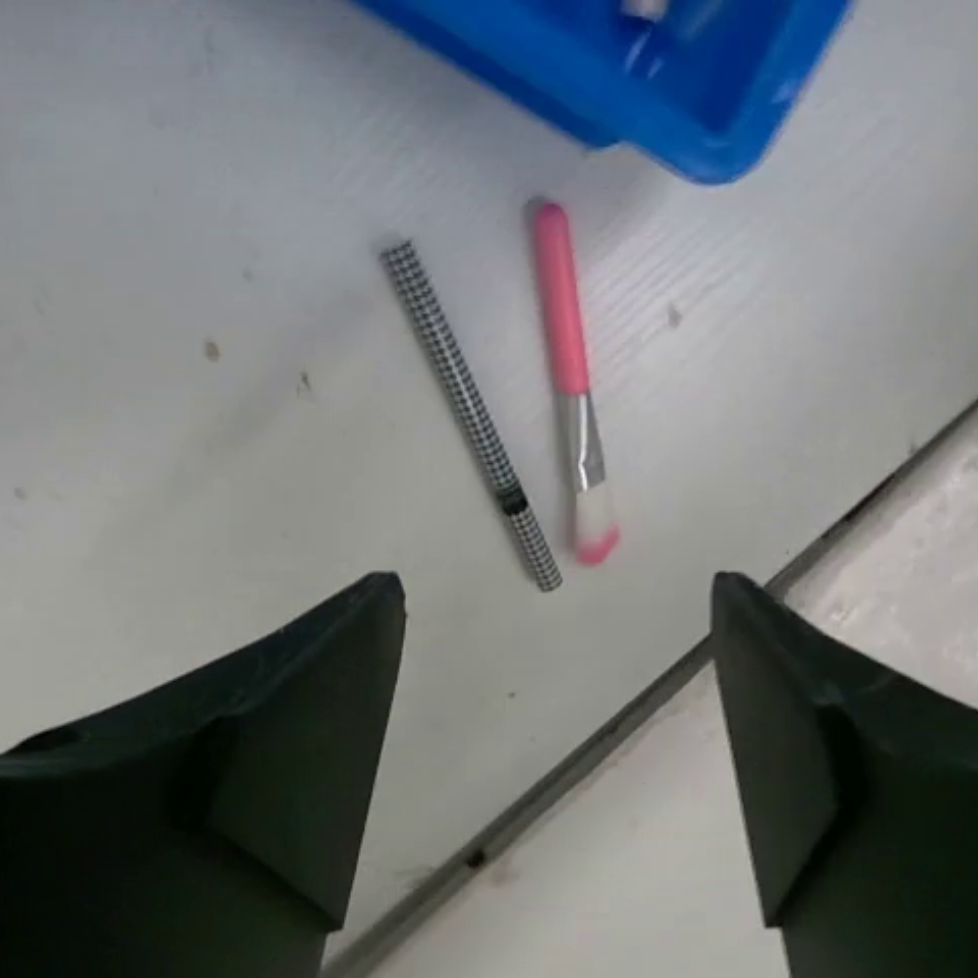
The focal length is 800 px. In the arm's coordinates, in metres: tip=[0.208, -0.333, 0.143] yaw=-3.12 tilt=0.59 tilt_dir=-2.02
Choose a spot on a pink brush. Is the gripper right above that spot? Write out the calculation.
Pink brush: pixel (571, 345)
Where the gripper would land: (456, 421)
Offset right in the picture ~ 0.037 m
Offset up in the picture ~ 0.023 m
Picture right, in the arm's axes = (cos(yaw), sin(yaw)) = (cos(-3.12), sin(-3.12)) = (-1.000, -0.022)
Picture up, in the arm's axes = (-sin(yaw), cos(yaw)) = (0.022, -1.000)
Move = offset right * picture right + offset up * picture up = 0.037 * (-1.000, -0.022) + 0.023 * (0.022, -1.000) = (-0.036, -0.024) m
Goal = tip + move = (0.208, -0.333) + (-0.036, -0.024) = (0.172, -0.357) m
Distance to move = sqrt((-0.036)**2 + (-0.024)**2) = 0.043 m
Lined up (within 0.02 m)? 0.043 >= 0.02, so no
